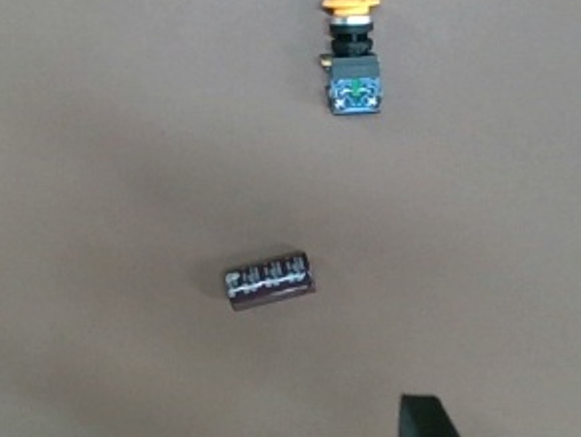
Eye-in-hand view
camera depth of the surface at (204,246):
57.7 centimetres
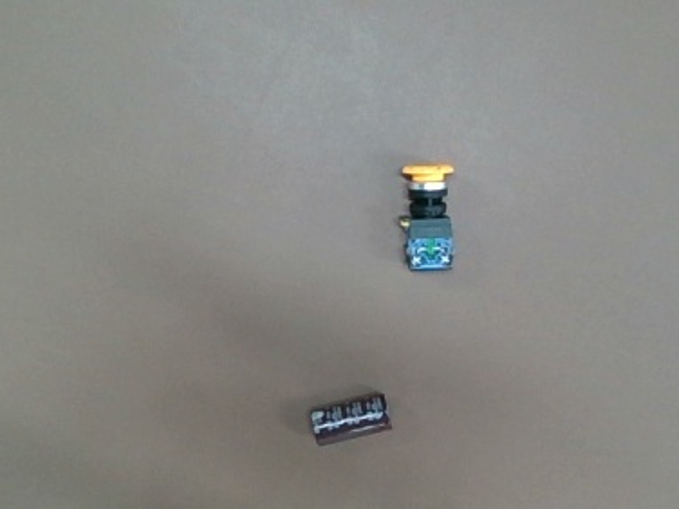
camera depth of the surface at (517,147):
55.0 centimetres
